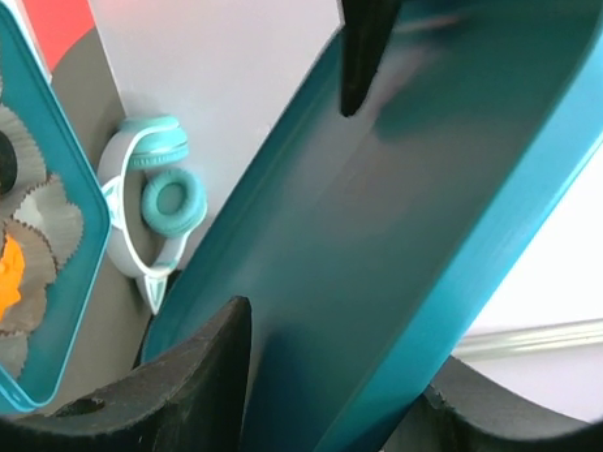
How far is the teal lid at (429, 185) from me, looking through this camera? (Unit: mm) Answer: ~109 mm
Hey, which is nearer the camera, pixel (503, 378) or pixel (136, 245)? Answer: pixel (136, 245)
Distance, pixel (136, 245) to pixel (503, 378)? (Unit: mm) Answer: ~625 mm
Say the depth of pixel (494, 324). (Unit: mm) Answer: ~843 mm
